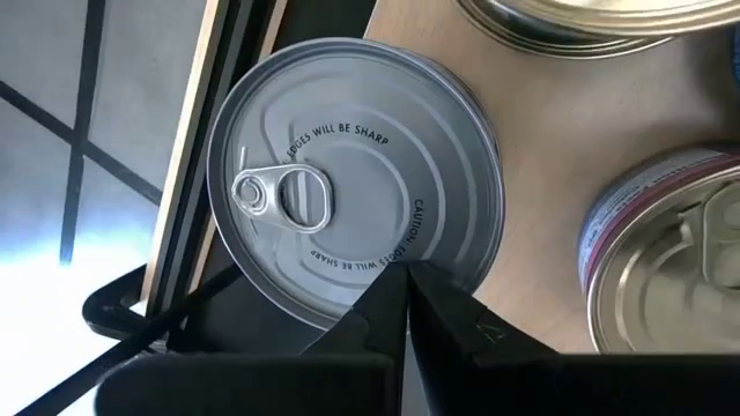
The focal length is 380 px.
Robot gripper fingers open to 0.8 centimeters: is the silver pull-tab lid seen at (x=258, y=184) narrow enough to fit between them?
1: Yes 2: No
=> 2
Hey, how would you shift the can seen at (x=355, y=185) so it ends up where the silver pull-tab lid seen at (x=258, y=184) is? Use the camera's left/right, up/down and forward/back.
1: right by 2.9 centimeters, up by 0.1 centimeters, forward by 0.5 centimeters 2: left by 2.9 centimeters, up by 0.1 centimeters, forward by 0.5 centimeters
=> 2
